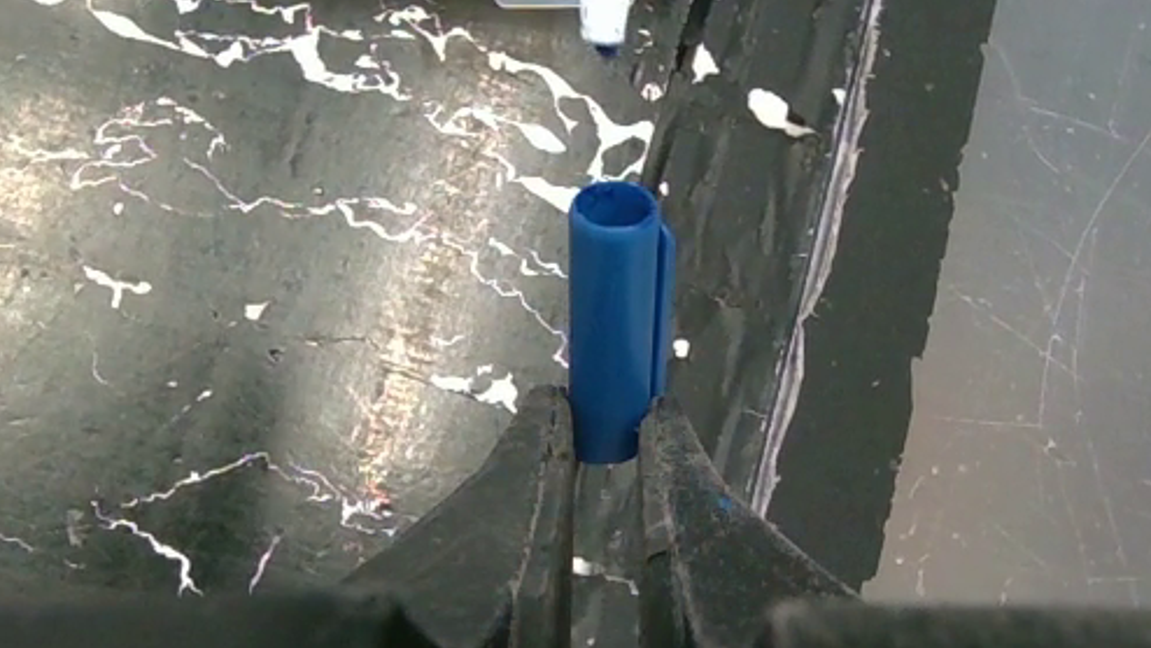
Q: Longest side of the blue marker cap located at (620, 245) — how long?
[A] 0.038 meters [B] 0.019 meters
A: A
